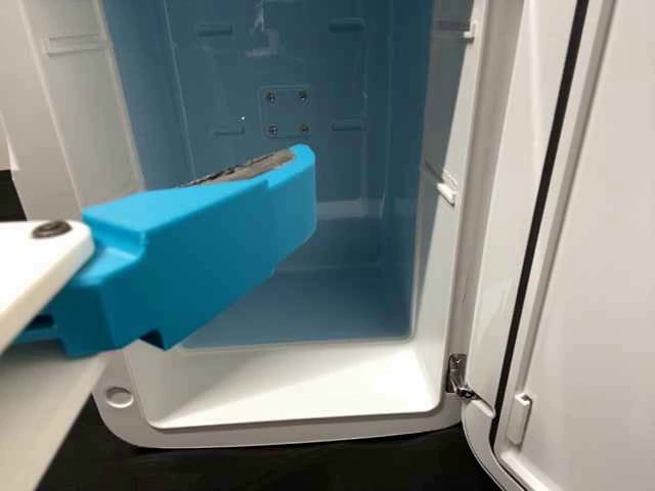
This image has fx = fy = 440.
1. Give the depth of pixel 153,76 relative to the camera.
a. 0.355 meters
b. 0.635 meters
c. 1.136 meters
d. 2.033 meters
a
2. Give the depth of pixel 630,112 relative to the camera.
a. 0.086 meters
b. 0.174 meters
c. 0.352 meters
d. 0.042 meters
b
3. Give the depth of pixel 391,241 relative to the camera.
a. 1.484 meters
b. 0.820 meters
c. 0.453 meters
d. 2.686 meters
c
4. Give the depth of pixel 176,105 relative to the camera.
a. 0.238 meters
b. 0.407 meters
b
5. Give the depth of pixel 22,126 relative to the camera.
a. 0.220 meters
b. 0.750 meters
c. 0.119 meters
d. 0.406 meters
a
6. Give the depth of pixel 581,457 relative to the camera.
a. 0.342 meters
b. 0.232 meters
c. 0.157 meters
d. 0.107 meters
b
